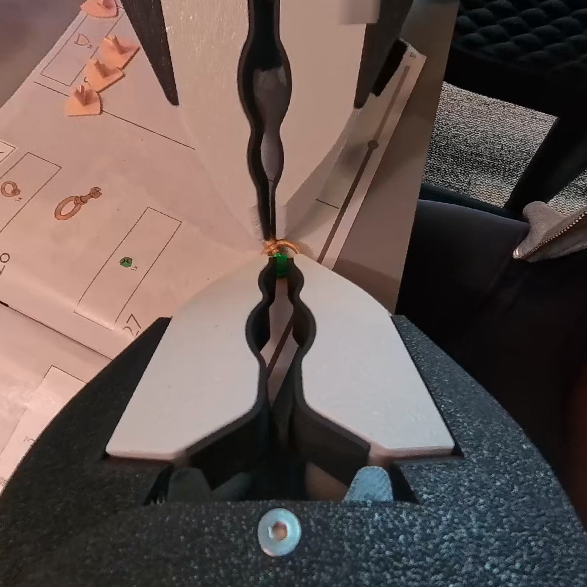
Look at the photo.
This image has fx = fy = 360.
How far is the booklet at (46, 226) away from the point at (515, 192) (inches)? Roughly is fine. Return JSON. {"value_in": 19}
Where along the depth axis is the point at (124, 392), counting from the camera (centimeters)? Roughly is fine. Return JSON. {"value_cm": 7}
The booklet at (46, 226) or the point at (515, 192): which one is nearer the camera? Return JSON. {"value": "booklet at (46, 226)"}
